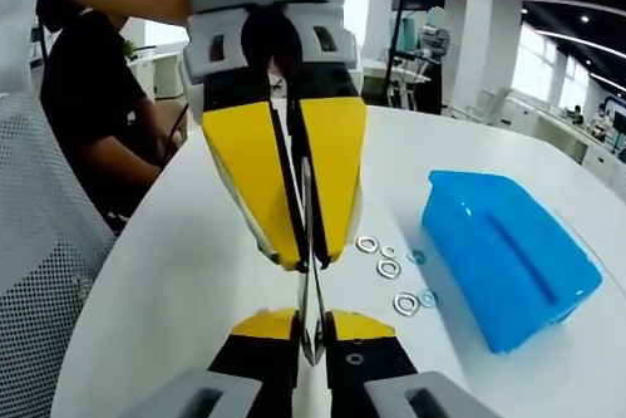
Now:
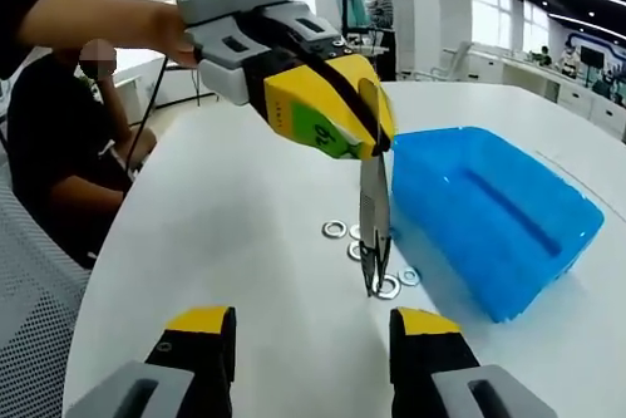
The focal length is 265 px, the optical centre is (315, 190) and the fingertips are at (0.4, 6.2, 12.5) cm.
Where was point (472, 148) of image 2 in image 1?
[497, 195]
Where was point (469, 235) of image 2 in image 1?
[486, 272]
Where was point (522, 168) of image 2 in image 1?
[538, 222]
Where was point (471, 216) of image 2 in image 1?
[486, 255]
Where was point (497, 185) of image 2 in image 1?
[513, 233]
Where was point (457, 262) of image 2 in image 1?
[468, 293]
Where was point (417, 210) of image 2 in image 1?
[442, 241]
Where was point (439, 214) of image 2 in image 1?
[460, 247]
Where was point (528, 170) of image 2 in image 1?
[544, 224]
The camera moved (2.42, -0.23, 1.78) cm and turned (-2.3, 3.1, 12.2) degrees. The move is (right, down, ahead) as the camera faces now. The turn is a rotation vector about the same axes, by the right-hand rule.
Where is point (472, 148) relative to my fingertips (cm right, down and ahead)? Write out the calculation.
Match in image 1: (497, 195)
Lens distortion: too large to triangulate
Depth ≈ 24.0 cm
Right of the camera ≈ 16.4 cm
Down from the camera ≈ -4.4 cm
From the fingertips = (right, down, depth) - fingertips = (16.4, -4.4, 24.0) - (0.4, 6.2, 12.5) = (16.0, -10.6, 11.5) cm
Between the fingers? no
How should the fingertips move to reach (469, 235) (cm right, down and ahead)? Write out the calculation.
Match in image 1: (486, 272)
Lens distortion: too large to triangulate
Depth ≈ 13.9 cm
Right of the camera ≈ 9.3 cm
Down from the camera ≈ 2.7 cm
From the fingertips = (right, down, depth) - fingertips = (9.3, 2.7, 13.9) - (0.4, 6.2, 12.5) = (8.9, -3.5, 1.4) cm
Between the fingers? no
